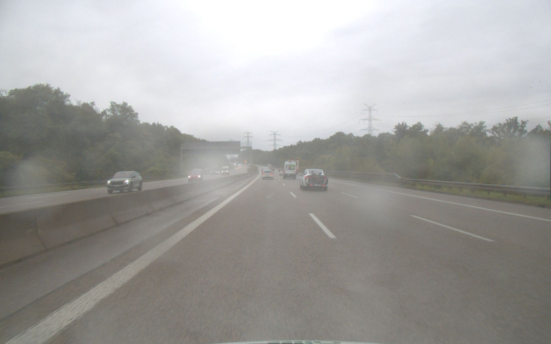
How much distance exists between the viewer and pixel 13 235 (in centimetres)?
782

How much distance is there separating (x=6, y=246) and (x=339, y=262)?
18.0 feet

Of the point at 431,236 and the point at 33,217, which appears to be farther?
the point at 431,236

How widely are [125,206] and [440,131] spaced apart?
176ft

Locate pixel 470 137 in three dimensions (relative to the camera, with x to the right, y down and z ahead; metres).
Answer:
(18.60, -2.93, 45.19)

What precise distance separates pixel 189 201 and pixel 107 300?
1717cm

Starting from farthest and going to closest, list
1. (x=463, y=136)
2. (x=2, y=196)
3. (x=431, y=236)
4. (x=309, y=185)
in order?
(x=463, y=136)
(x=2, y=196)
(x=309, y=185)
(x=431, y=236)

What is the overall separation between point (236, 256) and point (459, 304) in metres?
3.87

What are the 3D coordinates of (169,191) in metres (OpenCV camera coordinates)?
(-4.76, 0.93, 19.97)

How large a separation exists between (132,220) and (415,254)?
882cm

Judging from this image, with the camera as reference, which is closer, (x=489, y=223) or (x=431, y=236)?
(x=431, y=236)

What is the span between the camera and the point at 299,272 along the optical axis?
7.02 metres

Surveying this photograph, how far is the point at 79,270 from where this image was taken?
7.23 m

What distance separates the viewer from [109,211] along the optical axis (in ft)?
41.0

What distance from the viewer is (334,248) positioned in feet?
29.4

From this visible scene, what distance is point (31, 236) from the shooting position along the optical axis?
836cm

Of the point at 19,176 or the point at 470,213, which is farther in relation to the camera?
the point at 19,176

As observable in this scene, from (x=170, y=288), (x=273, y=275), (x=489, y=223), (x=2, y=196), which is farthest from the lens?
(x=2, y=196)

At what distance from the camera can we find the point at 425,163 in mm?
52647

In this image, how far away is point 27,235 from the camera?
327 inches

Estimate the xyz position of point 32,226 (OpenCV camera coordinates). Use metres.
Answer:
(-4.52, 0.99, 8.46)

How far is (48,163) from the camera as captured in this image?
193ft

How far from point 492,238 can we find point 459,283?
15.7 ft
